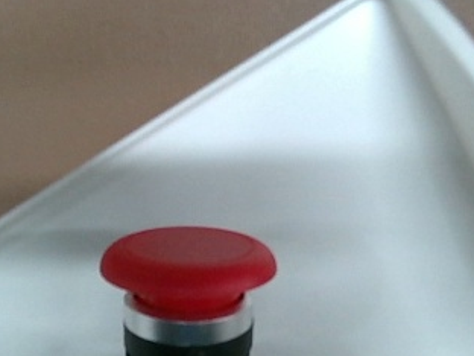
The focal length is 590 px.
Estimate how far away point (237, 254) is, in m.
0.14
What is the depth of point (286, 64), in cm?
25.5
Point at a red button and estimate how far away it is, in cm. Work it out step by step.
Location: (186, 273)
Opposite edges: (102, 273), (274, 273)
Size in pixels = 274 − 102 = 172 px
True size ≈ 4.0 cm
Depth = focal length × true size ÷ size in pixels = 590 × 4.0 ÷ 172 = 13.7 cm
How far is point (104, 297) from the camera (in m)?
0.26
